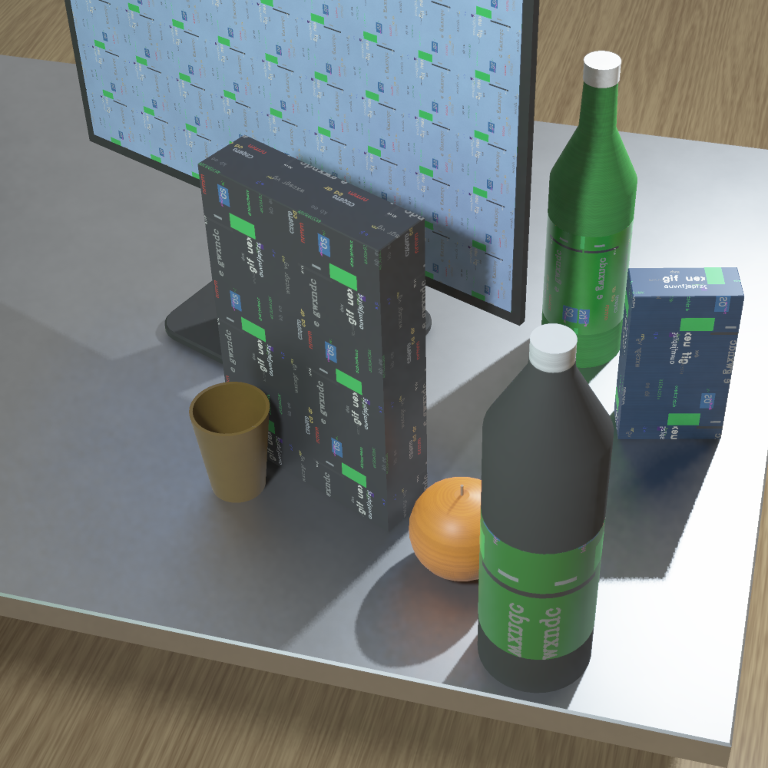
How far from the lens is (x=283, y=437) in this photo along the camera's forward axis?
1312 mm

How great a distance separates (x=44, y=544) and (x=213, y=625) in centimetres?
17.4

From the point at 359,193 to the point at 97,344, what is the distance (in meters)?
0.43

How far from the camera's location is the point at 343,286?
1.14 metres

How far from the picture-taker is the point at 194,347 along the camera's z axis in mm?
1458

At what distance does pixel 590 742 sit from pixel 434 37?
40.97 inches

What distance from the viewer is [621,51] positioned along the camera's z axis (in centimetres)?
314.9

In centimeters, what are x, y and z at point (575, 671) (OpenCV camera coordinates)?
(14.4, 21.6, 115.5)

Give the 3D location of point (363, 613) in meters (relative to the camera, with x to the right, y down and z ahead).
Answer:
(-0.016, 0.182, 1.218)

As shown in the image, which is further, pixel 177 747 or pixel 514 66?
pixel 177 747

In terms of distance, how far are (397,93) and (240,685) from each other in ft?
3.27

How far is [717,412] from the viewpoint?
1333 mm

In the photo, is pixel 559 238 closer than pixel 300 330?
No

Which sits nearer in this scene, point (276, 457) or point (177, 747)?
point (276, 457)

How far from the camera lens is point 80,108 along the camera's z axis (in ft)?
5.89

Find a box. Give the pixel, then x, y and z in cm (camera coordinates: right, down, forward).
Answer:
(676,352), at (24.6, -2.7, 128.8)

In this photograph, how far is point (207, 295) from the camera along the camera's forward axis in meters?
1.51

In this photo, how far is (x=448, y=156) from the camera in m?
1.23
